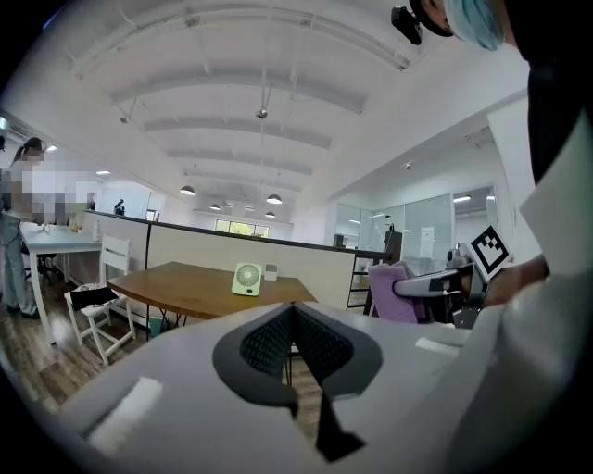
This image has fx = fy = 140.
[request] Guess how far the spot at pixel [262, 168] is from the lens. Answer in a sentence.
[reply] The depth is 14.9 ft.
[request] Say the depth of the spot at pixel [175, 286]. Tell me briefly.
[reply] Roughly 1.7 ft from the viewpoint.
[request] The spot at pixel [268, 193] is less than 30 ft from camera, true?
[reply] Yes.
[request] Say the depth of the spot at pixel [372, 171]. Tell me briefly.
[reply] Maybe 6.3 ft.
